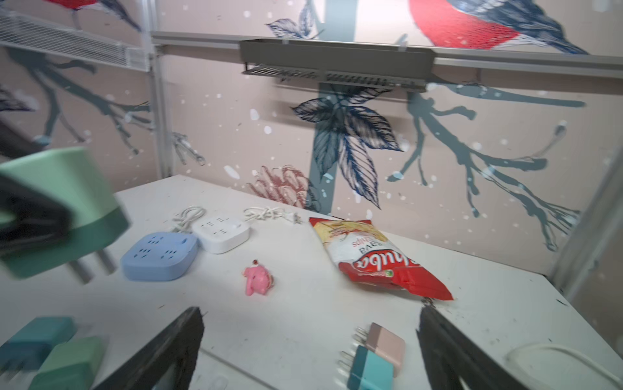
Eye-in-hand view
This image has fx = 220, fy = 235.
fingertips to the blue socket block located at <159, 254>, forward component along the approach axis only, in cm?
22.9 centimetres
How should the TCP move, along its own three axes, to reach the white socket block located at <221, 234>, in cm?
17.8 centimetres to the left, 18.7 centimetres down, 30.1 centimetres forward
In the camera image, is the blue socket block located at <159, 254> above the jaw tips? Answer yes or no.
yes
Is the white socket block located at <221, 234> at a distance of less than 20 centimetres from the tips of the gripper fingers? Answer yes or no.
no
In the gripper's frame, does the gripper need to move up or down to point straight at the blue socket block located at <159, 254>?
down
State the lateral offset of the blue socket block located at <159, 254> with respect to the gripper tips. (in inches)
10.0 inches to the left
